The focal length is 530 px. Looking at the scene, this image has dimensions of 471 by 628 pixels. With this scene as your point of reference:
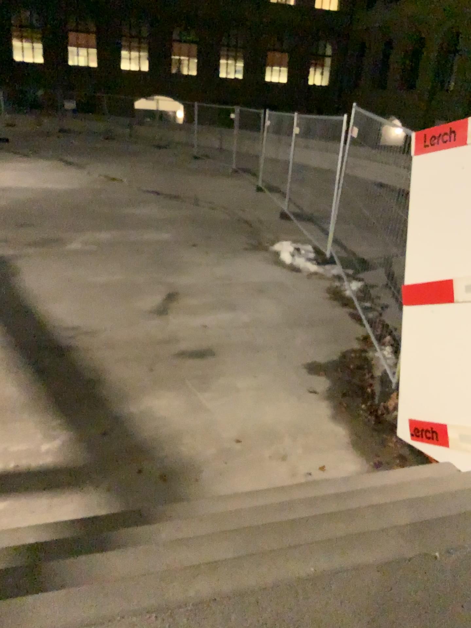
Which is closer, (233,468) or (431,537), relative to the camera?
(431,537)

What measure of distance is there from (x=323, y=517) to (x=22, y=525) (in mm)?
1497

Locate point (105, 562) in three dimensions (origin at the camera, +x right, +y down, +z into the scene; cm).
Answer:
(-51, 102, 210)

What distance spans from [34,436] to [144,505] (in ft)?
3.57

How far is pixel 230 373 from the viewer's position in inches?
178

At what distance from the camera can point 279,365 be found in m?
4.73

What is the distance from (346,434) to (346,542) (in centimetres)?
181

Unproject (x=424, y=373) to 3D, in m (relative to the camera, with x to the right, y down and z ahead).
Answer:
(1.26, 0.43, 3.48)

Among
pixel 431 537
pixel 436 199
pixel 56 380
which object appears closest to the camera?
pixel 431 537

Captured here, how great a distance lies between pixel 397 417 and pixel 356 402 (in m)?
0.54

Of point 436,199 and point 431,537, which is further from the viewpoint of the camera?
point 436,199

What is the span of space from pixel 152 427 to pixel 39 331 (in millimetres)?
1841

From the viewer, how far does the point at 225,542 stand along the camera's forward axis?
2.14 meters

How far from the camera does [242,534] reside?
2229 millimetres

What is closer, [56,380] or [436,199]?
[436,199]

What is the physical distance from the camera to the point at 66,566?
209cm

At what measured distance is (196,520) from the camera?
2.49m

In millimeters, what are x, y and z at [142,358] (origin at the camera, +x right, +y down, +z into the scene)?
(-808, 447, 4613)

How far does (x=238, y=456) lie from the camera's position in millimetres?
3498

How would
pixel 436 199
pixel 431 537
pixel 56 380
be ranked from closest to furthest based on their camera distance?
pixel 431 537, pixel 436 199, pixel 56 380

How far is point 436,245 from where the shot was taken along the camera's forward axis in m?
3.36

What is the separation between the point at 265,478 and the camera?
3268 millimetres

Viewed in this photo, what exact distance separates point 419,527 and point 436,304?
65.7 inches
